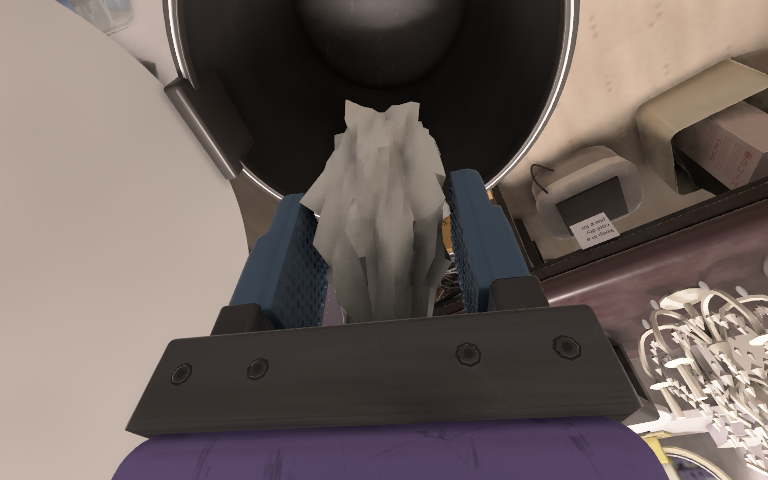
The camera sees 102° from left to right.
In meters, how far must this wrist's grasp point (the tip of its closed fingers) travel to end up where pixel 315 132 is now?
0.267

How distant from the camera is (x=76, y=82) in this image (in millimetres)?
147

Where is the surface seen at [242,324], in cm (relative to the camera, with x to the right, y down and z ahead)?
(-3.6, 2.2, 8.1)

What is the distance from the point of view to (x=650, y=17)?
87.3 centimetres

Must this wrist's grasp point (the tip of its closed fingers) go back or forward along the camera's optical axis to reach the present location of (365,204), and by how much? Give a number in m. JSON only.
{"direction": "back", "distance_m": 0.025}

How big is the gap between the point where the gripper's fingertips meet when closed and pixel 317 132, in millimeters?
269

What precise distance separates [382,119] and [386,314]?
0.234 ft

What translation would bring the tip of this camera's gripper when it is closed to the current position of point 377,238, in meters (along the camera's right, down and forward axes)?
(-0.002, 0.008, -0.023)

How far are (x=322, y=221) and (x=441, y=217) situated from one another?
0.048 m

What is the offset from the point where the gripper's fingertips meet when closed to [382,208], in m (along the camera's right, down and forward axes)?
(0.000, -0.002, -0.026)

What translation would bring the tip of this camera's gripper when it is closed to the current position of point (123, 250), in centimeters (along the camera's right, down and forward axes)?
(-13.3, 1.4, 2.9)

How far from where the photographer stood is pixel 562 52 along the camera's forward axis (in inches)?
7.40

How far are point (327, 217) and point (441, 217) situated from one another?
47 millimetres

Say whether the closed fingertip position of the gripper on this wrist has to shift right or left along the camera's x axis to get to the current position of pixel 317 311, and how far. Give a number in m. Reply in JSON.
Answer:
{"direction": "left", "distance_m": 0.025}

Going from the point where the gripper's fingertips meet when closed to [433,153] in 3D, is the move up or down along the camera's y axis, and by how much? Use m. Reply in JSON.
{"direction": "up", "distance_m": 0.023}

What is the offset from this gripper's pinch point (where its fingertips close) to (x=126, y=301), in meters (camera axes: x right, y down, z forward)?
(-0.131, 0.040, 0.028)

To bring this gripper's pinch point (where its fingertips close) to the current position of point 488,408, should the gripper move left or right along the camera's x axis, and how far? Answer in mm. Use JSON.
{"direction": "right", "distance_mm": 18}

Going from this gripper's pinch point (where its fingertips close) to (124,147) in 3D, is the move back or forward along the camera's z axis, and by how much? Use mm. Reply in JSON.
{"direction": "forward", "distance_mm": 35}

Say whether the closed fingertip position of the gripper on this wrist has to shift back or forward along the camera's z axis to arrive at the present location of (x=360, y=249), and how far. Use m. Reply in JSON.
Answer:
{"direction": "back", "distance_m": 0.023}

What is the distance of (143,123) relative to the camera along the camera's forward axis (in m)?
0.178
